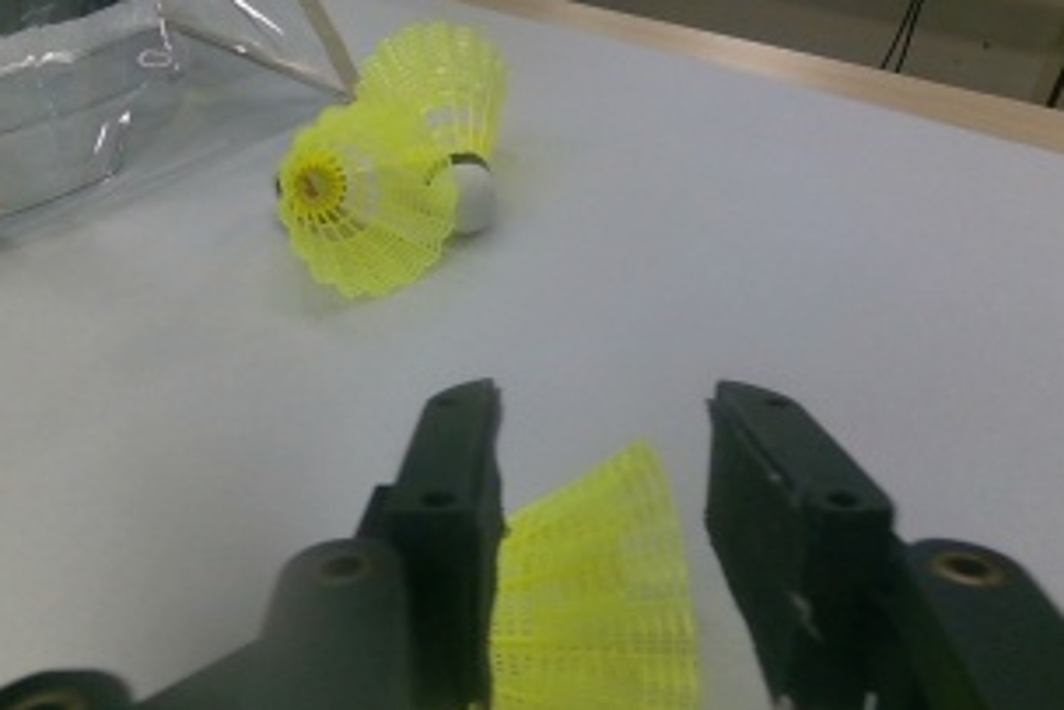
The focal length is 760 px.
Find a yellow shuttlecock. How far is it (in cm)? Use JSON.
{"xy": [365, 204], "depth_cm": 29.8}
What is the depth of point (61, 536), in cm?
19.7
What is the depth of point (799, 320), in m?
0.25
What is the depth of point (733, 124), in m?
0.36
